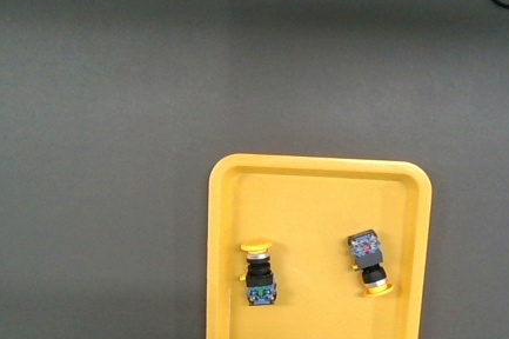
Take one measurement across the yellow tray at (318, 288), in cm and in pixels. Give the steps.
Real span ~ 26.2 cm
Opposite edges: (207, 282), (421, 294)
Span in the image = sqrt((421 - 207)**2 + (294 - 282)**2) = 214 px
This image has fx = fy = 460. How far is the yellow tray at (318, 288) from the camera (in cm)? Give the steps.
Distance from the camera = focal length * real span / span in the image = 460 * 26.2 / 214 = 56.3 cm
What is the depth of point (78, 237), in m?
0.598
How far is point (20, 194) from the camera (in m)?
0.595
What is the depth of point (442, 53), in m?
0.534
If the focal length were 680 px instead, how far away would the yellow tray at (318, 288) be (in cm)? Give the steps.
Distance from the camera = focal length * real span / span in the image = 680 * 26.2 / 214 = 83.3 cm
